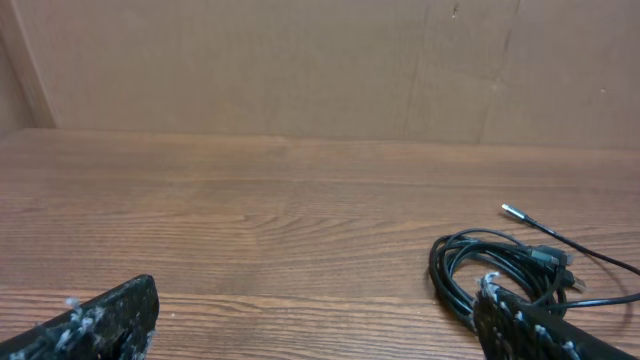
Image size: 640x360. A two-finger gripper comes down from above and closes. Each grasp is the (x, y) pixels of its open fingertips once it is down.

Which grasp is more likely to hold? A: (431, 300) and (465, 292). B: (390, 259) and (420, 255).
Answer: A

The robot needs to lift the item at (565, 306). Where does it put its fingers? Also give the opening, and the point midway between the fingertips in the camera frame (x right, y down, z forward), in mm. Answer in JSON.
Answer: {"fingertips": [[418, 281], [469, 283]], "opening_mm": 49, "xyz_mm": [118, 98, 312]}

